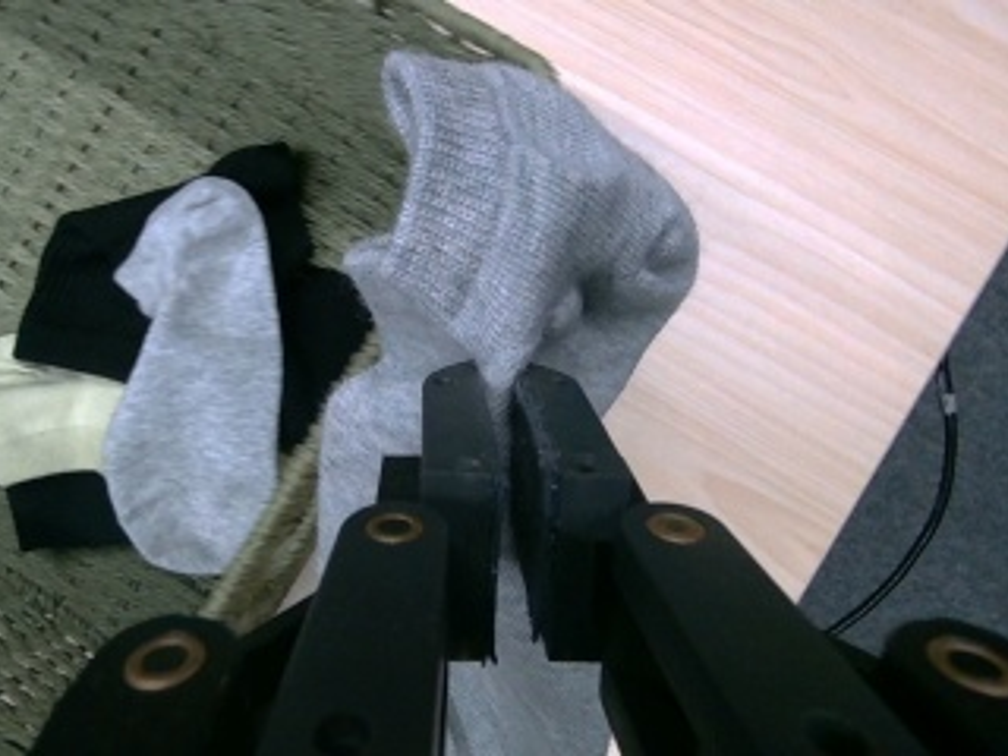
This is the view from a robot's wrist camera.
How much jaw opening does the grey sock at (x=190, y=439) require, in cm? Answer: 5.3 cm
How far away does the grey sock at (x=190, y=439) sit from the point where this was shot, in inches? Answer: 10.4 in
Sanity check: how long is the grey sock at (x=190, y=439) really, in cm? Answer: 14.9 cm
